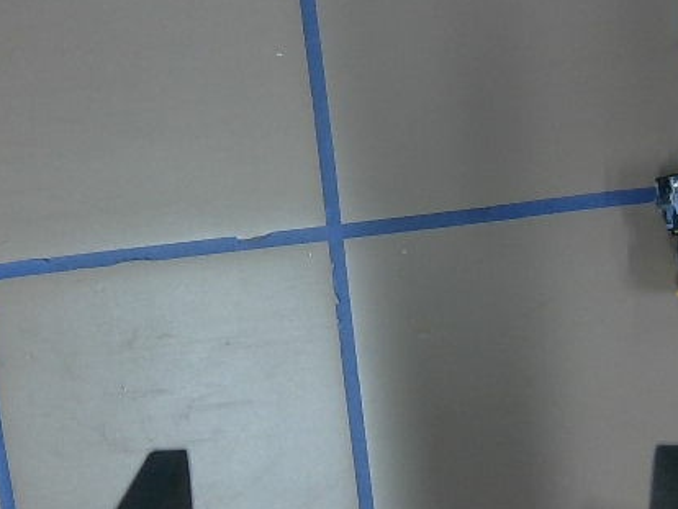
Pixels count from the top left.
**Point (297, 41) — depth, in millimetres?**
about 484mm

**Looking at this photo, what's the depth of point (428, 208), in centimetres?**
about 48.7cm

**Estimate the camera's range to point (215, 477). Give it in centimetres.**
about 50.5cm

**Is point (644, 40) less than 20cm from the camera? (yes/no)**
no

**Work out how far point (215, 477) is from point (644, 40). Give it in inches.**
about 15.4in

